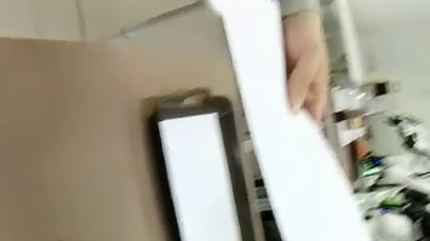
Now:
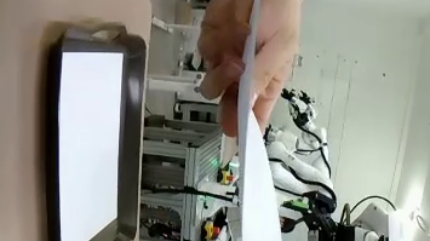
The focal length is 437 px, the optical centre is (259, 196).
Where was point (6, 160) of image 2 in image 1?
[131, 214]
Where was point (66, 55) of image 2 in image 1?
[164, 123]
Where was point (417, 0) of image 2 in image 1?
out of view
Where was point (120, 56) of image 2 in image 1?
[213, 115]
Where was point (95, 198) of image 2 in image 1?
[217, 240]
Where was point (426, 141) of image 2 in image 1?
out of view
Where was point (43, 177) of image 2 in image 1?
[166, 226]
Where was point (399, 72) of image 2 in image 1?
out of view
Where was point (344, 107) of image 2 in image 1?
out of view
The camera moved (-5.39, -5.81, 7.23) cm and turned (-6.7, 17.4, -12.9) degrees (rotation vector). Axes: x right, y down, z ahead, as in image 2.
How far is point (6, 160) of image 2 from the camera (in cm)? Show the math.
Same point in image 1: (131, 214)
Lens distortion: too large to triangulate
Estimated depth ≈ 43.6 cm
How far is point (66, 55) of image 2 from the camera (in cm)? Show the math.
Same point in image 1: (164, 123)
Lens distortion: too large to triangulate
Estimated depth ≈ 50.9 cm
